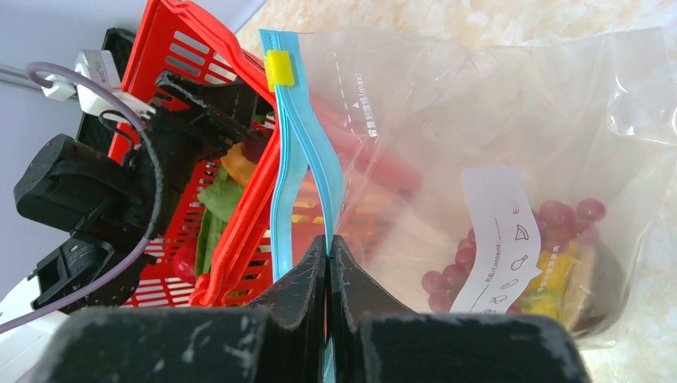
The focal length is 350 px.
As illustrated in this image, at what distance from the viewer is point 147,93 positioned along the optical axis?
422mm

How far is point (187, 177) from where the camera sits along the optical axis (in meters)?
0.357

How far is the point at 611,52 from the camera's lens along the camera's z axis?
296mm

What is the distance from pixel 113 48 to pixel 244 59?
0.639 m

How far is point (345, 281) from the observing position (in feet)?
0.307

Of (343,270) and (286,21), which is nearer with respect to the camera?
(343,270)

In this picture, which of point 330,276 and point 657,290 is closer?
point 330,276

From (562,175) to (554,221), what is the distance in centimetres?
4.4

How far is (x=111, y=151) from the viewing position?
17.52 inches

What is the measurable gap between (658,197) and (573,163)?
63 millimetres

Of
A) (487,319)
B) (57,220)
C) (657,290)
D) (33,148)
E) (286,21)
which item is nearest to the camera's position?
(487,319)

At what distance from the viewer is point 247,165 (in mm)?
427

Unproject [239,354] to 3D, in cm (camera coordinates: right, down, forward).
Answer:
(-0.9, 1.4, 3.1)

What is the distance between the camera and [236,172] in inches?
16.75

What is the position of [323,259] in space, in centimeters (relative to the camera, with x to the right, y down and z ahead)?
(-0.5, 2.2, 11.4)

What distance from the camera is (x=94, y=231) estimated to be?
302 millimetres

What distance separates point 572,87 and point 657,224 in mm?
134

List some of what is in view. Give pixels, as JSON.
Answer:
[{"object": "clear zip-top bag", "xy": [446, 120]}, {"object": "yellow slider", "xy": [280, 69]}, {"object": "light-blue zipper", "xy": [307, 151]}]
